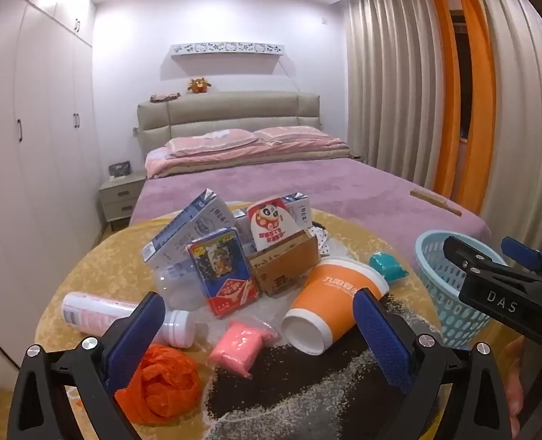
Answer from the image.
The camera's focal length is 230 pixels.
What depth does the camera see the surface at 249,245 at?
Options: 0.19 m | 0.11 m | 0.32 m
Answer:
0.32 m
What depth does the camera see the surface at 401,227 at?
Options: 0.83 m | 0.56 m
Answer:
0.83 m
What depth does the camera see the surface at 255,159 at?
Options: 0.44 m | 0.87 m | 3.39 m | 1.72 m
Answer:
1.72 m
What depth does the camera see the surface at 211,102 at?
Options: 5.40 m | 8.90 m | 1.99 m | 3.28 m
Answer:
1.99 m
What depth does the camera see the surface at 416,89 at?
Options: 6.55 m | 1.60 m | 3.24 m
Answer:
1.60 m
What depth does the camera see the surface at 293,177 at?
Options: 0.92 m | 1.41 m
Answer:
1.41 m
